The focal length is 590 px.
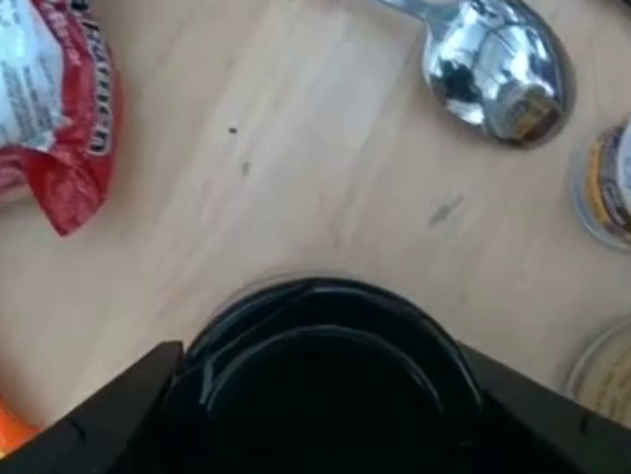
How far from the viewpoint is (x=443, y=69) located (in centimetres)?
17.0

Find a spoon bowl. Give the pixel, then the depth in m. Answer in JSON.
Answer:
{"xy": [496, 60], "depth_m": 0.173}

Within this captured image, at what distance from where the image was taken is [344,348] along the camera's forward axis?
7.4cm

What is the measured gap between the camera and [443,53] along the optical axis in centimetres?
17.0

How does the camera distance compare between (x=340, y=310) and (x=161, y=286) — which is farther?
(x=161, y=286)

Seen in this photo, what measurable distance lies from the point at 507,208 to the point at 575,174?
0.82 inches

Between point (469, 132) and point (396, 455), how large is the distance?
0.126 meters

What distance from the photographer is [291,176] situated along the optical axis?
0.179 m

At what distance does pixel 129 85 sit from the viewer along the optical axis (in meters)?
0.177

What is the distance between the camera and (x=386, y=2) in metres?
0.175

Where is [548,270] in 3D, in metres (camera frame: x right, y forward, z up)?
(0.068, 0.182, -0.010)

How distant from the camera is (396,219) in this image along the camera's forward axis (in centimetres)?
18.0

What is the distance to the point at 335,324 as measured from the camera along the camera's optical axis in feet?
0.244

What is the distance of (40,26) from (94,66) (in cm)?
1.6

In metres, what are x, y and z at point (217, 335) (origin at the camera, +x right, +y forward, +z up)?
(-0.013, 0.074, -0.013)

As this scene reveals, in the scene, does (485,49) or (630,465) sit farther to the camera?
(485,49)

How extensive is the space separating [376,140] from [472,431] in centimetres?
11.6
